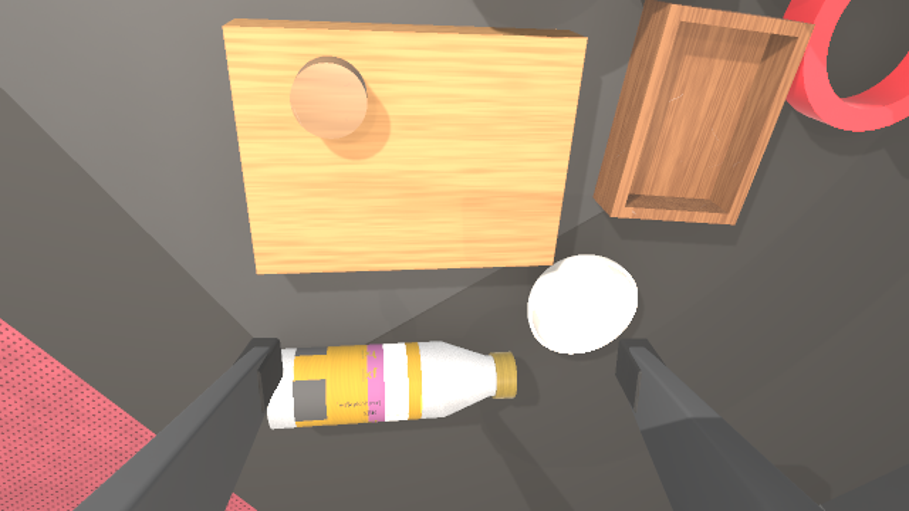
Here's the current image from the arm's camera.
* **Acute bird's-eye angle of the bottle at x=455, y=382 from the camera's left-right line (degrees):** 3 deg
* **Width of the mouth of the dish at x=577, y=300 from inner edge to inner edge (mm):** 68 millimeters
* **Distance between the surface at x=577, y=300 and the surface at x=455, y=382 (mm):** 99 millimeters
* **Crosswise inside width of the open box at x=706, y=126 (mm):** 66 millimeters
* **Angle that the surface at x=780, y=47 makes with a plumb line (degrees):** 0 deg
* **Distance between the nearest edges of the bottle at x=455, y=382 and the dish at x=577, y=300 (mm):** 19 millimeters
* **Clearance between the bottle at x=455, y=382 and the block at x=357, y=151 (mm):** 61 millimeters
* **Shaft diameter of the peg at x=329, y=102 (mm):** 34 millimeters
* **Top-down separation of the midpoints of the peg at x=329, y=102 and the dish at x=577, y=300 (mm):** 202 millimeters
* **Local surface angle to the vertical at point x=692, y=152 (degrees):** 90 deg
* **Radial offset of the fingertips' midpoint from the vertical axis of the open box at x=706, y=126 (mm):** 160 millimeters
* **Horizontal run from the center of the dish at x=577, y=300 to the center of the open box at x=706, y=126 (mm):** 129 millimeters
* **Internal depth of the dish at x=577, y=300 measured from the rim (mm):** 16 millimeters
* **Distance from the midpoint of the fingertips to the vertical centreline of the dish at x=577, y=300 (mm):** 139 millimeters
